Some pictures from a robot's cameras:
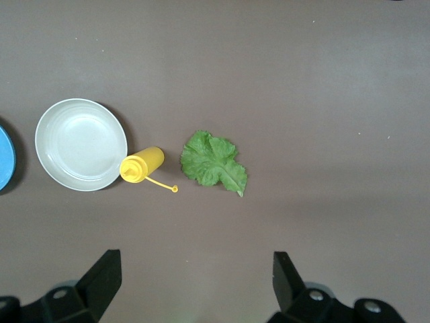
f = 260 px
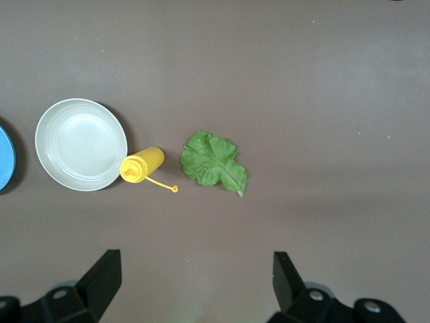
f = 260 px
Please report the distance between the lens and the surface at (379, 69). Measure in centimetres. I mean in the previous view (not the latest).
Roughly 53.1 centimeters from the viewpoint.
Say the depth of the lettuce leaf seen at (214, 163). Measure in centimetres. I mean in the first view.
It's 56.3 centimeters away.
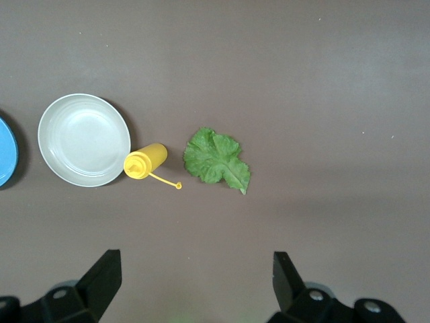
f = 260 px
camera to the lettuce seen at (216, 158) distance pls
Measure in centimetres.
About 56.2 centimeters.
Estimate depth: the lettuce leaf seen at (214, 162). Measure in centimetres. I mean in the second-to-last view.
I'd say 56.3 centimeters.
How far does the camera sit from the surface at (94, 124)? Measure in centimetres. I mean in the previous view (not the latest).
The surface at (94, 124) sits about 56.0 centimeters away.
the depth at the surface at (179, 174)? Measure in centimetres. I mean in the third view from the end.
Estimated at 58.4 centimeters.
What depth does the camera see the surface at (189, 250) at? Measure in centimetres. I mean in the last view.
I'd say 62.1 centimeters.
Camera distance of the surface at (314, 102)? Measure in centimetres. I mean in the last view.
About 54.6 centimeters.
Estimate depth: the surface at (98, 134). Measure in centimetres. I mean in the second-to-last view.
It's 56.4 centimeters away.
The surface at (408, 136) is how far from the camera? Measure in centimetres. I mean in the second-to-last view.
That's 55.6 centimeters.
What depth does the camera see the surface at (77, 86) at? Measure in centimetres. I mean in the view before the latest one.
Looks like 54.9 centimeters.
